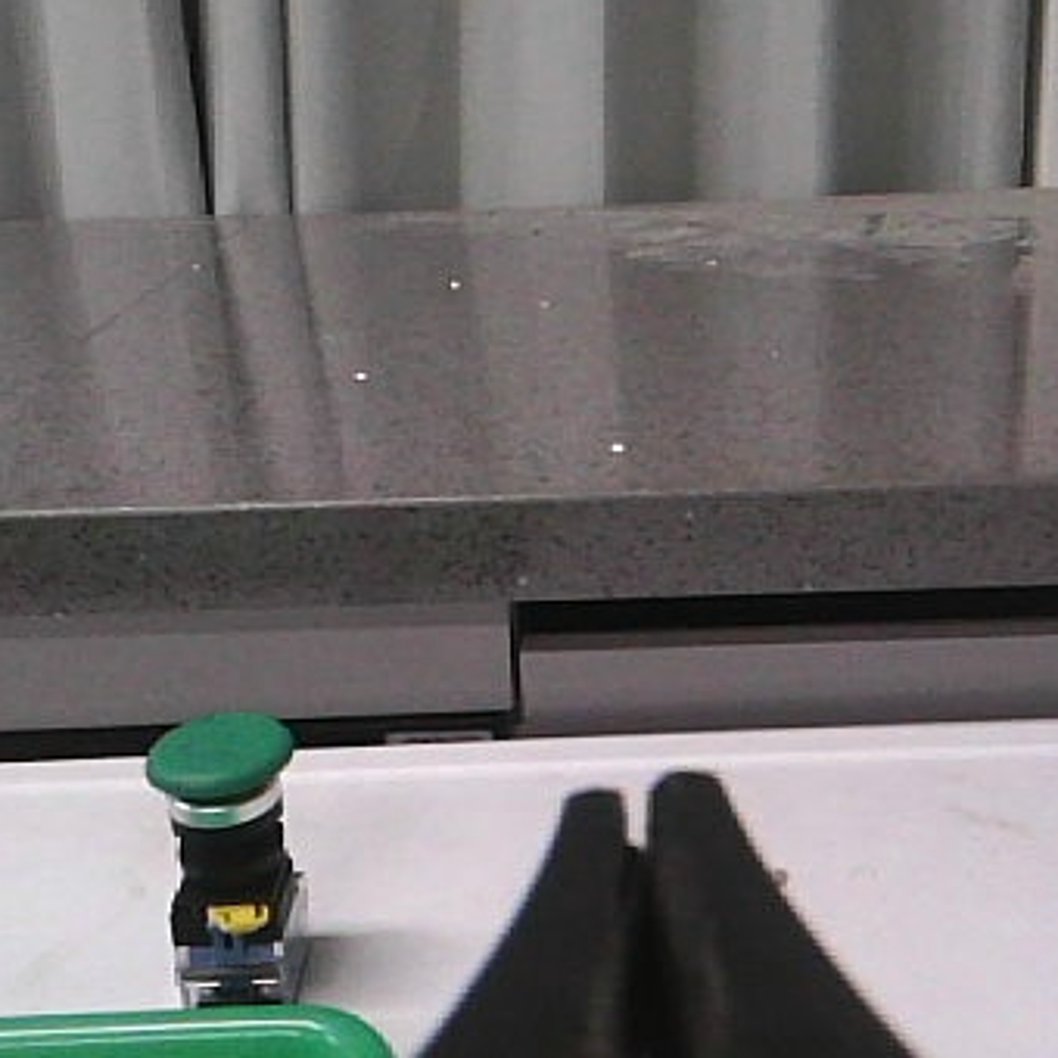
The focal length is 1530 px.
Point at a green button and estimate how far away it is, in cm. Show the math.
Location: (225, 754)
Edges: (150, 757), (287, 757)
Apparent size = 287 - 150 = 137 px
Actual size: about 3.7 cm
Distance = focal length * actual size / apparent size = 1530 * 3.7 / 137 = 41.3 cm
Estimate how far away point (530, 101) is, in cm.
112.3
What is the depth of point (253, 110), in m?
1.093
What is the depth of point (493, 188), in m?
1.155
